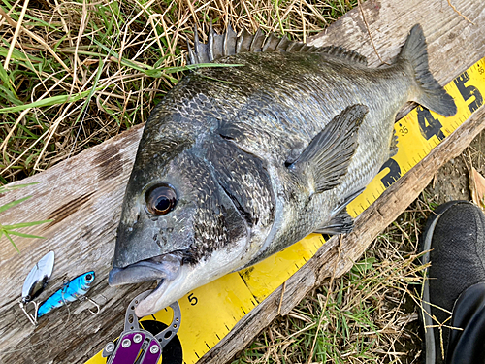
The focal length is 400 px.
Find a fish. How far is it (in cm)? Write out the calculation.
Location: (260, 155)
Edges: (109, 275), (423, 36)
Size in pixels = √((423 - 109)² + (275 - 36)²) = 395 px
True size ≈ 40.0 cm
Depth = focal length · true size / size in pixels = 400 · 40.0 / 395 = 40.5 cm
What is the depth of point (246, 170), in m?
0.38
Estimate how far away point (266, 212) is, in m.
0.38
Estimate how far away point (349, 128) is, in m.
0.43
